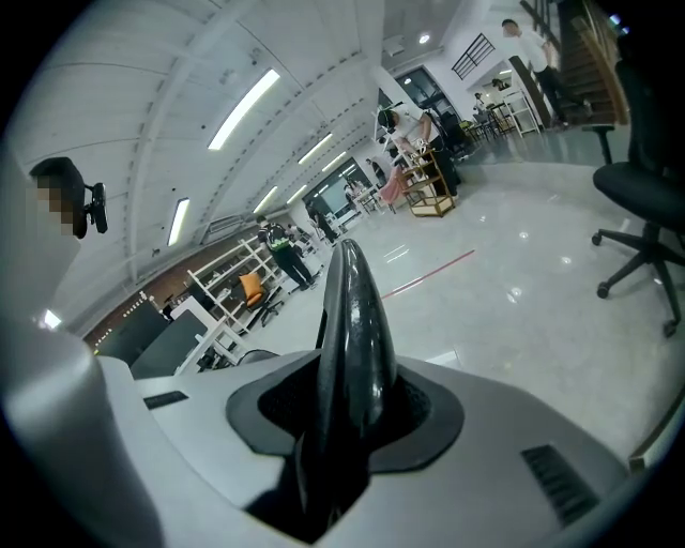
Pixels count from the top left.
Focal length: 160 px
Find the depth of the spot at pixel <196, 276>. [meters]
That's 2.97 m.
How far into the scene is the spot at pixel <282, 325>, counting from the camera (meters)?
It's roughly 2.38 m from the lens.
Checking: how far is the spot at pixel <310, 140> from my camera right now (meters)?
It's 3.69 m away.
Which is the more faraway one, the spot at pixel <314, 260> or the spot at pixel <460, 273>?
The spot at pixel <314, 260>, by depth.
From where this photo was taken, how far away is the spot at pixel <224, 173> (meters)?
The depth is 2.53 m.
Give the depth of the spot at pixel <437, 147> relative to the camera. [meters]
Close to 1.60 m.
Tell me the distance between the spot at pixel <282, 325> and the spot at pixel <314, 260>. [meters]
About 1.58 m, straight-line.
